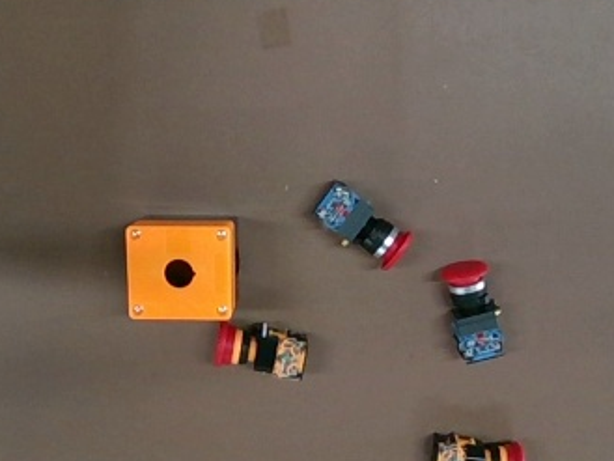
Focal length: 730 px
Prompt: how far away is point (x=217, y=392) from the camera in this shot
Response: 61.4 cm or so.

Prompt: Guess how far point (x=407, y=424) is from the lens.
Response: The depth is 62.0 cm.

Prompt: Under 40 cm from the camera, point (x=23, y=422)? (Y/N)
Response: N

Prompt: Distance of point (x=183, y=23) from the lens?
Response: 56.8 cm.

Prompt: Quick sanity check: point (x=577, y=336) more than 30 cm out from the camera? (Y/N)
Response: Y

